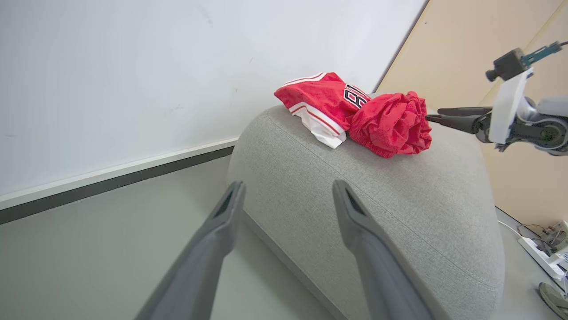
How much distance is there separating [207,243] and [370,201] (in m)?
0.327

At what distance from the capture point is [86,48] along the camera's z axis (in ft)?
1.135

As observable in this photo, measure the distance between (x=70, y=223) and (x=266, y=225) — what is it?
0.427 meters

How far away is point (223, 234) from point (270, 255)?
52.6 cm

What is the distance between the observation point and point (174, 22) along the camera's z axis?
1.376 feet

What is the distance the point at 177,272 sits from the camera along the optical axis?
6.1 centimetres

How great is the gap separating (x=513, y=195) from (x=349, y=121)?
4.823 ft

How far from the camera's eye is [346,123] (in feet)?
1.265

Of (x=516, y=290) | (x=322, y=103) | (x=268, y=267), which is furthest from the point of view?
(x=516, y=290)

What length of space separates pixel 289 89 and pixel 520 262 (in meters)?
1.291

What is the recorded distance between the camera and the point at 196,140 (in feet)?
2.167

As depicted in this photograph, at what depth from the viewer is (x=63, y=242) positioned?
417 mm

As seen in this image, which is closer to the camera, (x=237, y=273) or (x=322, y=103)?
(x=322, y=103)

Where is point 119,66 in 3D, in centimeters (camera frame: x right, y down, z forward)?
(-31.3, -19.8, 39.8)

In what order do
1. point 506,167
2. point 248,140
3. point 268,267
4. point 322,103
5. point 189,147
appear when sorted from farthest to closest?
1. point 506,167
2. point 189,147
3. point 268,267
4. point 248,140
5. point 322,103

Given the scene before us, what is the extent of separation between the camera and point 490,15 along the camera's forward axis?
102.4cm

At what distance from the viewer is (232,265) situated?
1.677ft

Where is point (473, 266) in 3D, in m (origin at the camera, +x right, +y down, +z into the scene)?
(0.279, 0.142, 0.304)

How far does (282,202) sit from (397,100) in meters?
0.282

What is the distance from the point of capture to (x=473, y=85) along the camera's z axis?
1155 millimetres

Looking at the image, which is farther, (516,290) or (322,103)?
(516,290)

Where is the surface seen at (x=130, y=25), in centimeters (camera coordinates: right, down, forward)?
(-27.5, -25.8, 37.1)

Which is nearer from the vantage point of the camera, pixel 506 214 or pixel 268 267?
pixel 268 267
